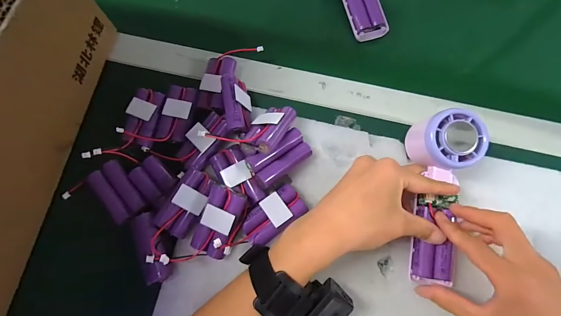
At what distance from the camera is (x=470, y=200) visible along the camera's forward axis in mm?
317

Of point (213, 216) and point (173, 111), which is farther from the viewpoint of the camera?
point (173, 111)

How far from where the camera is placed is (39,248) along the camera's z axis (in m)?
0.32

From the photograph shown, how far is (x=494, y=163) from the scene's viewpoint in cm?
31.7

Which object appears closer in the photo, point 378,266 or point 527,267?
point 527,267

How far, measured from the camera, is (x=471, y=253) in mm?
247

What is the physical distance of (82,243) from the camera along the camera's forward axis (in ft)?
1.24

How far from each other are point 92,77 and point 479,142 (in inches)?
16.56

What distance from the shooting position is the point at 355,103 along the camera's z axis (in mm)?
353

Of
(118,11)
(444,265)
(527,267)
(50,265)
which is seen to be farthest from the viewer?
(118,11)

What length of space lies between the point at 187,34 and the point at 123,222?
319mm

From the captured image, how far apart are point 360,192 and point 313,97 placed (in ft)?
0.51

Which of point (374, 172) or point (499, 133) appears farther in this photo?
point (499, 133)

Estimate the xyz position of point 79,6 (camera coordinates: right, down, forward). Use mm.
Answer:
(-215, -161, 315)

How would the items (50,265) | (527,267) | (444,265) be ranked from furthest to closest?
(50,265) → (444,265) → (527,267)

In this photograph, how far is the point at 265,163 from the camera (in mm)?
290

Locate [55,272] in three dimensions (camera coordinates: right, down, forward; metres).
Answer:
(-0.260, 0.132, 0.341)

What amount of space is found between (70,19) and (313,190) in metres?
0.31

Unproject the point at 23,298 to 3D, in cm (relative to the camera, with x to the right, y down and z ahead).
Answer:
(-26.8, 14.6, 30.8)

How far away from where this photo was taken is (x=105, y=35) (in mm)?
364

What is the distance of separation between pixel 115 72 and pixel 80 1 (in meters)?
0.08

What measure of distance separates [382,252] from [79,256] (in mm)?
368

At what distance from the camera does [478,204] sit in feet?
1.03
